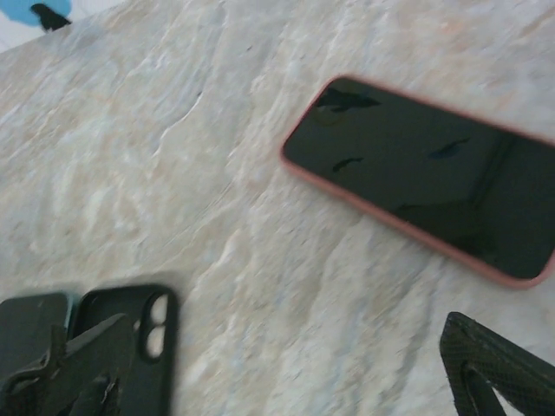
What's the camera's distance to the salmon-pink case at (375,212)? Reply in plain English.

It's 7.0 inches away.

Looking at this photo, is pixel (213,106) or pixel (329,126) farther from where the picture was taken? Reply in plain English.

Pixel (213,106), it's more distant.

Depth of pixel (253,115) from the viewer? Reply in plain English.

Roughly 9.6 inches.

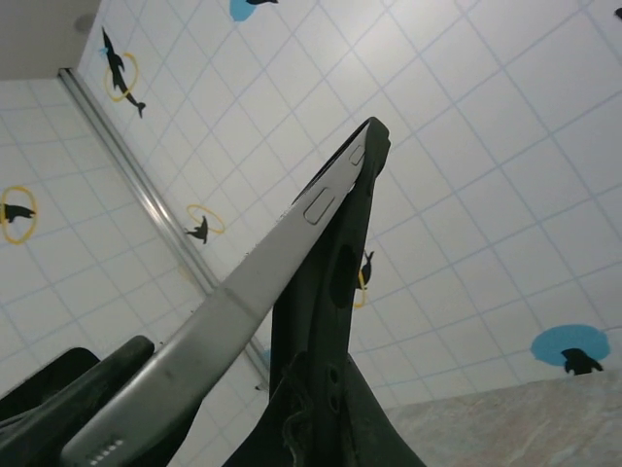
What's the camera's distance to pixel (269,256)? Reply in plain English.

It's 3.1 inches away.

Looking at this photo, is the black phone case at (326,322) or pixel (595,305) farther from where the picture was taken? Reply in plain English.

Pixel (595,305), it's more distant.

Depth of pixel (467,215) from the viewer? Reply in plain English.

Roughly 19.6 inches.

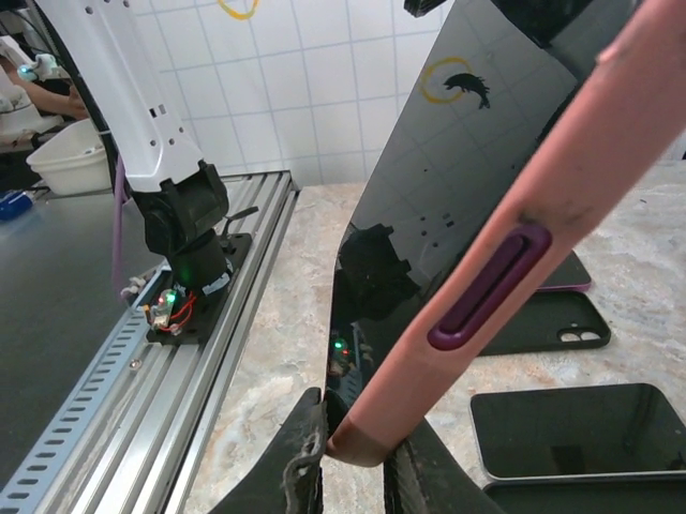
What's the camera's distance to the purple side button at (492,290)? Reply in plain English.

It's 2.1 inches away.

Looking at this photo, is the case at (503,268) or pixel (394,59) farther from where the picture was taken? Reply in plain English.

Pixel (394,59), it's more distant.

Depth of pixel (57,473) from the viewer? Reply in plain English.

Roughly 13.3 inches.

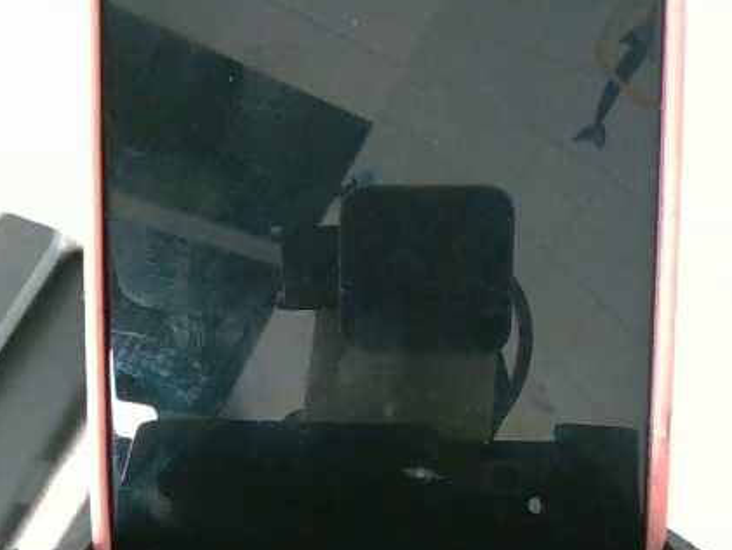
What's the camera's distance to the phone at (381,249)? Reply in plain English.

It's 3.2 inches away.

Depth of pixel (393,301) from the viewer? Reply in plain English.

Roughly 3.2 inches.

